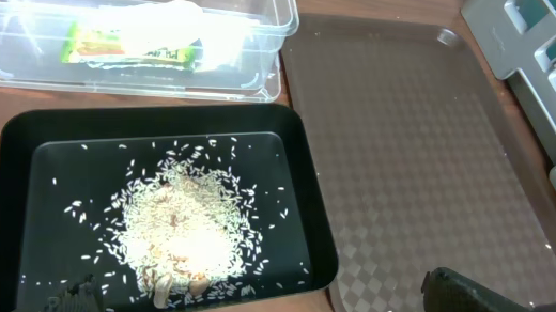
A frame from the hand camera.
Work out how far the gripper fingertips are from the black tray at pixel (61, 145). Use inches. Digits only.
12.1
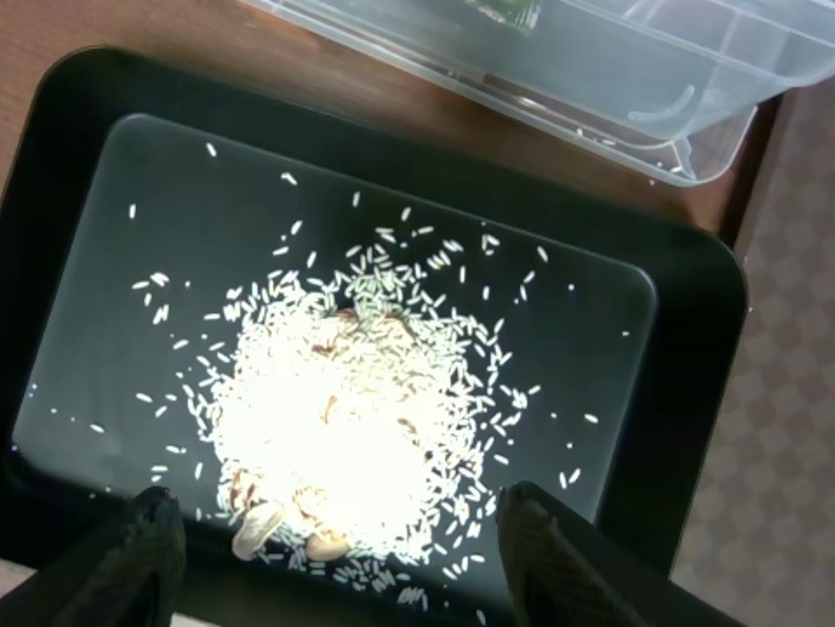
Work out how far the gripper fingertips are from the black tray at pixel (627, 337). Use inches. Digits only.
7.6
